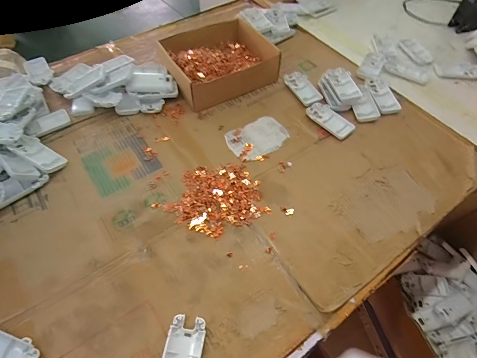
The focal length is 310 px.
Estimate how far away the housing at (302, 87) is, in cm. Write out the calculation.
Endpoints: (290, 73), (314, 103)
True span: about 8.3 cm
Span in the image = sqrt((314 - 290)^2 + (103 - 73)^2) = 38 px
Distance = focal length * true span / span in the image = 310 * 8.3 / 38 = 67.7 cm
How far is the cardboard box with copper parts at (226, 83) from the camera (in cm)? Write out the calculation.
Endpoints: (178, 87), (278, 49)
True span: about 23.4 cm
Span in the image = sqrt((278 - 178)^2 + (87 - 49)^2) = 107 px
Distance = focal length * true span / span in the image = 310 * 23.4 / 107 = 67.8 cm
